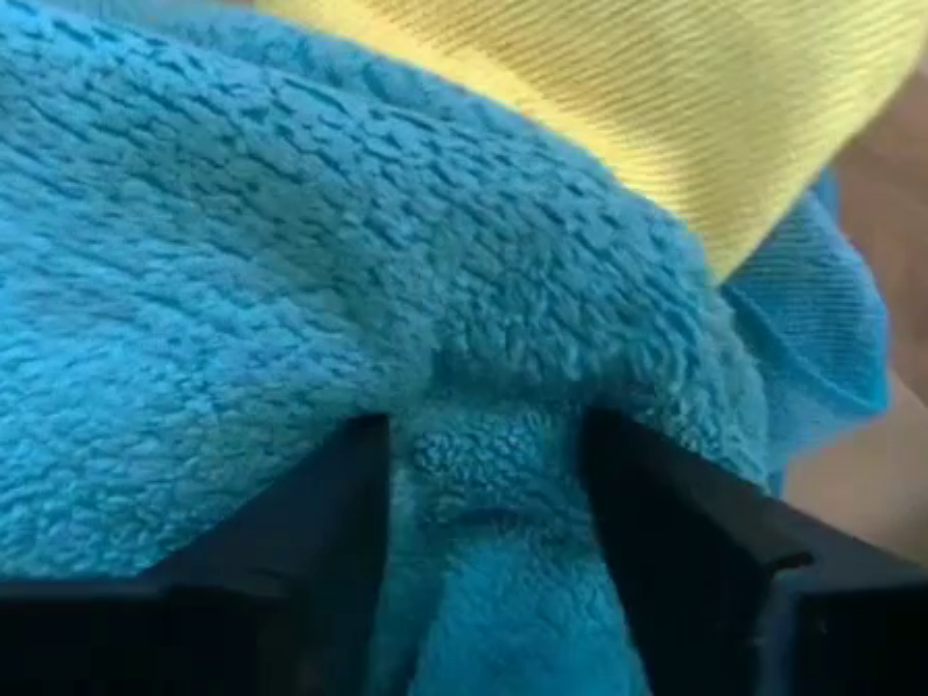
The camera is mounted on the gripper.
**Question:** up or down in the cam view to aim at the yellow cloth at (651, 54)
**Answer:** Up.

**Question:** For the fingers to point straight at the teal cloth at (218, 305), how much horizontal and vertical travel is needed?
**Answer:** 40 mm to the left, 26 mm up.

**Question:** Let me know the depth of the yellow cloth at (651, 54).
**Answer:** 121 mm.

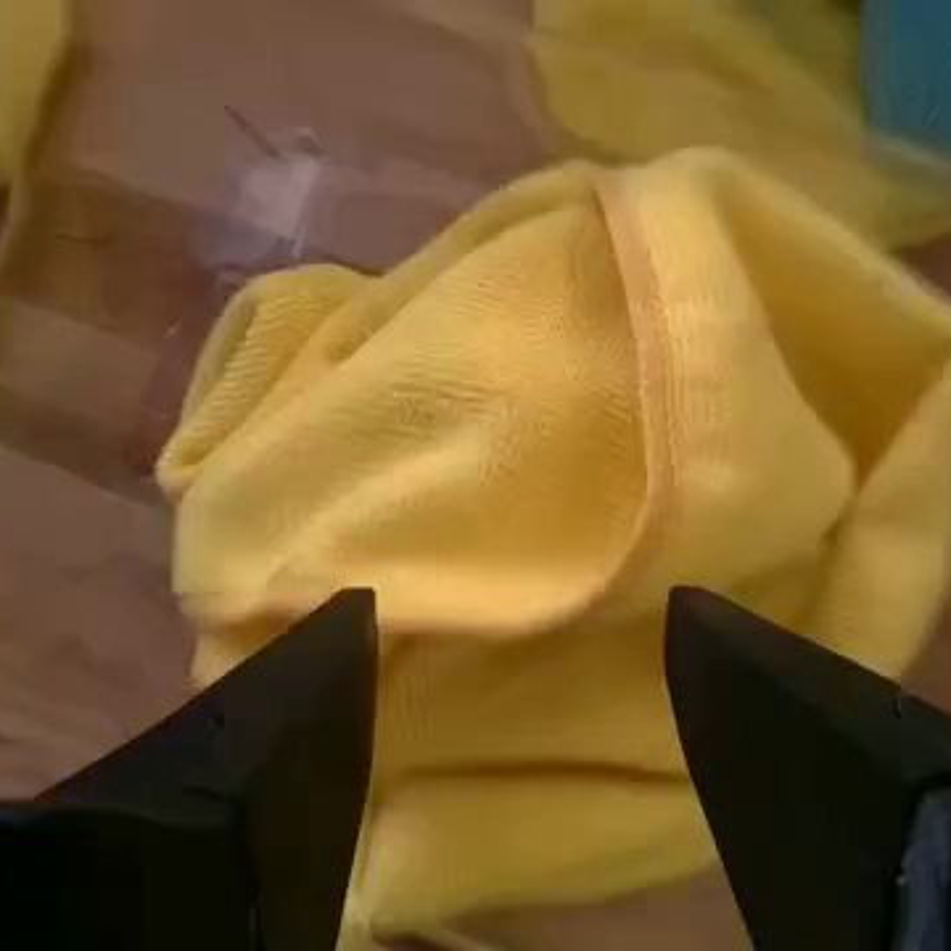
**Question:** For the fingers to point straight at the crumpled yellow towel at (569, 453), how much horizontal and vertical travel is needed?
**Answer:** 10 mm to the right, 7 mm up.

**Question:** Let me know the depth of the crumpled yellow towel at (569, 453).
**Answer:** 151 mm.

